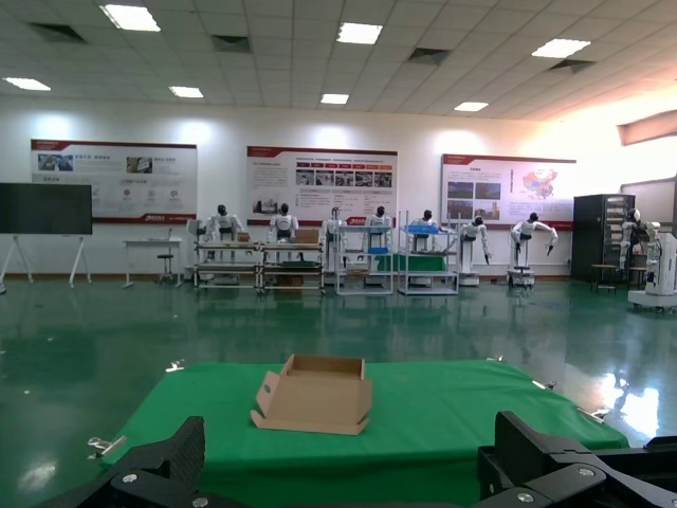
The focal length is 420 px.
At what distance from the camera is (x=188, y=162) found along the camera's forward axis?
8151 mm

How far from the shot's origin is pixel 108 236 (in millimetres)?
7930

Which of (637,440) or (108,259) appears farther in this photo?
(108,259)

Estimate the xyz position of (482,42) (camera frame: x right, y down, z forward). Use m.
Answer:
(1.985, -2.822, 5.548)

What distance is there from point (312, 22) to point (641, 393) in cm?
522.0

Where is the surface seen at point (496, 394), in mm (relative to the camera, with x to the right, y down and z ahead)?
(470, 414, 1205)

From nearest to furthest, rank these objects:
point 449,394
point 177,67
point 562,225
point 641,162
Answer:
point 449,394
point 177,67
point 641,162
point 562,225

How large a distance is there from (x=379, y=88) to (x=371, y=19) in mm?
2208

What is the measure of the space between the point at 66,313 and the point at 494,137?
8.329 meters

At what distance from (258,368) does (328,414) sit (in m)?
0.415

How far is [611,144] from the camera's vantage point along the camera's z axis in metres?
8.619

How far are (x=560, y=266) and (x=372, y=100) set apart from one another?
5.122 meters

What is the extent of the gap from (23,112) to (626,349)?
10.357 m

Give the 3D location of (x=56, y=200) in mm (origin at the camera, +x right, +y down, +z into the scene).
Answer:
(-4660, -864, 6862)

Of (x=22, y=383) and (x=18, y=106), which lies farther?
(x=18, y=106)

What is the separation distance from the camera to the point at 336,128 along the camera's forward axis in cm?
844.1

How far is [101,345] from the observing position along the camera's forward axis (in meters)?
4.256

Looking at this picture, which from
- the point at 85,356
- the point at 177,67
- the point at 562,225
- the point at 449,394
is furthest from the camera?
the point at 562,225

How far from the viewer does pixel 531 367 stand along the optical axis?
3.799 metres

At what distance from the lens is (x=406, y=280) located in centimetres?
724.5

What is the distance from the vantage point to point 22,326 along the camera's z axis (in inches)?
192.99

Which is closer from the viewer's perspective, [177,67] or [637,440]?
[637,440]

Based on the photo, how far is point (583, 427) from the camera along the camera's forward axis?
1004 mm
